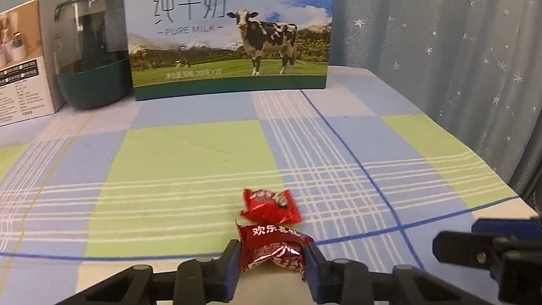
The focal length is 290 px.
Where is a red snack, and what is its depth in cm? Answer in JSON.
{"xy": [265, 206], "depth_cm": 18.1}
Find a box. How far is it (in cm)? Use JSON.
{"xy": [228, 17], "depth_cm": 32.2}
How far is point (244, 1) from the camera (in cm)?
31.3
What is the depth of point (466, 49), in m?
0.645
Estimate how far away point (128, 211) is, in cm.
19.3
